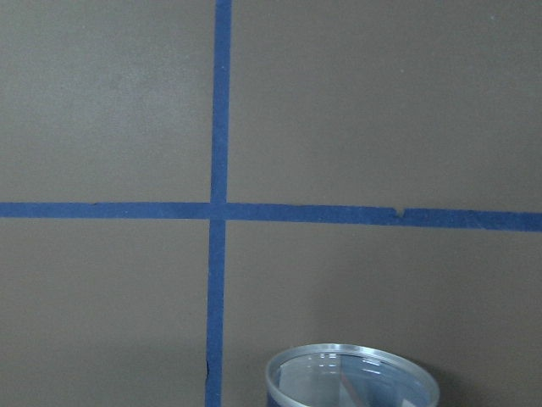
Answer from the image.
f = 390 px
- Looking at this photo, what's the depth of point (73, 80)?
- 25.2cm from the camera.
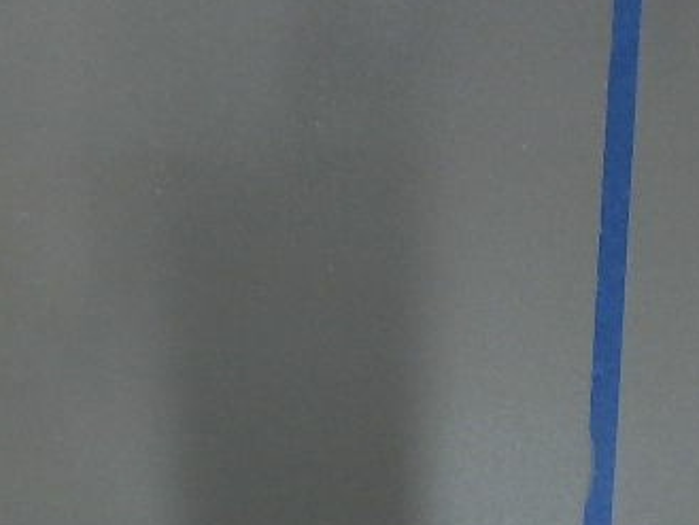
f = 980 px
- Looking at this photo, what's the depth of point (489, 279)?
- 36.2cm from the camera.
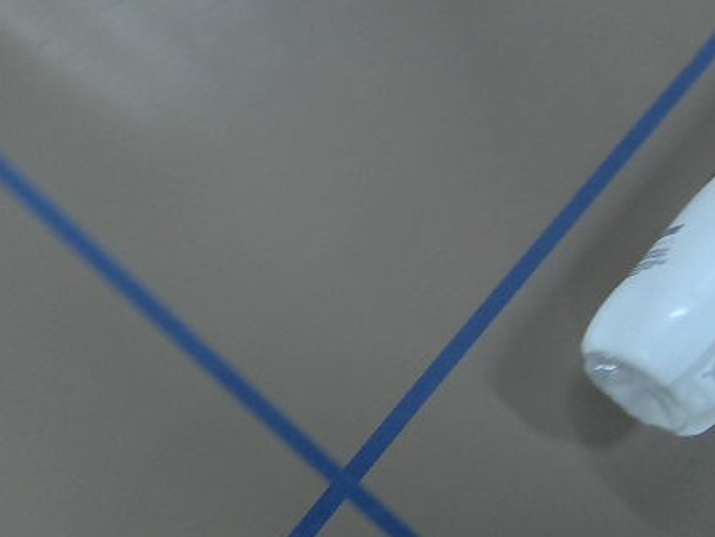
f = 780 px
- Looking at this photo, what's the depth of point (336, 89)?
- 42.7cm from the camera.
